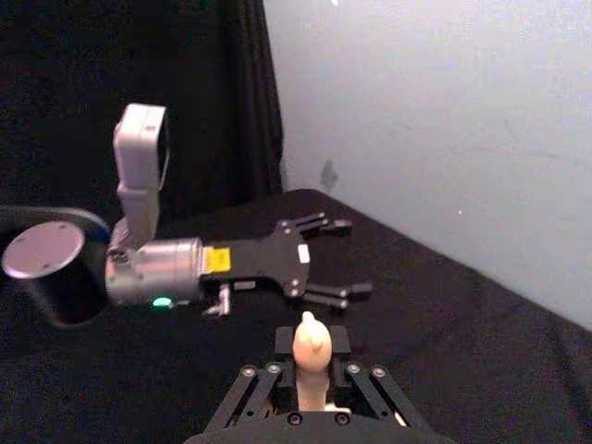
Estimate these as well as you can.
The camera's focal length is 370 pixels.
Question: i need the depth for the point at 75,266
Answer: 0.284 metres.

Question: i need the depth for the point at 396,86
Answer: 0.549 metres.

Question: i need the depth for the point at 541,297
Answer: 0.439 metres.

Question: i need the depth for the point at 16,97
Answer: 0.680 metres.

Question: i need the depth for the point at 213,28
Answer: 0.815 metres.

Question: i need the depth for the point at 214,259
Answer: 0.325 metres.

